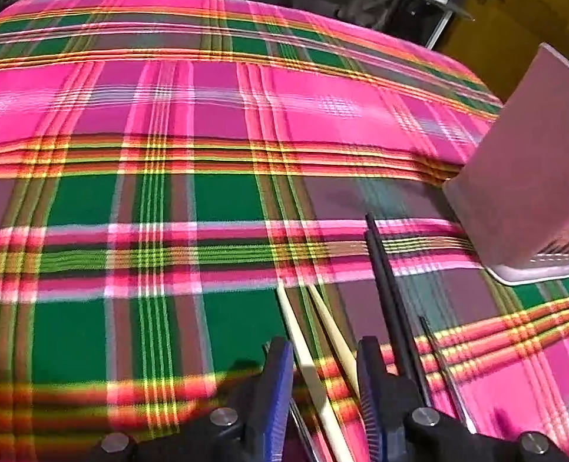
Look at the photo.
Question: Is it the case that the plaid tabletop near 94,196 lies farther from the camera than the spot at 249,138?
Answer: No

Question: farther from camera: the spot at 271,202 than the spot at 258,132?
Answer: No

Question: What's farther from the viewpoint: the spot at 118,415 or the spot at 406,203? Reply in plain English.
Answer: My answer is the spot at 406,203.

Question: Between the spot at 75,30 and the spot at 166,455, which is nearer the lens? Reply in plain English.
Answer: I'd say the spot at 166,455.

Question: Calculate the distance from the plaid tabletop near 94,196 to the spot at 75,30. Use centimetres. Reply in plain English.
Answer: roughly 24.6 centimetres

